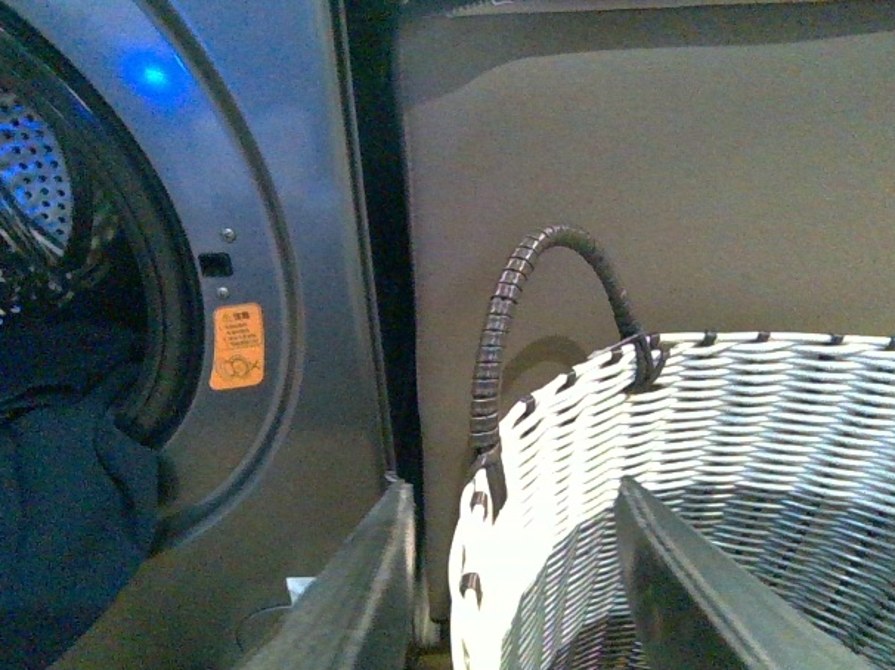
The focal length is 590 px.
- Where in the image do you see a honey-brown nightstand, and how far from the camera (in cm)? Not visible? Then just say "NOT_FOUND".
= NOT_FOUND
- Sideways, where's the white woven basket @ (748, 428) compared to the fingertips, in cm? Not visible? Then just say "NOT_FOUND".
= 19 to the right
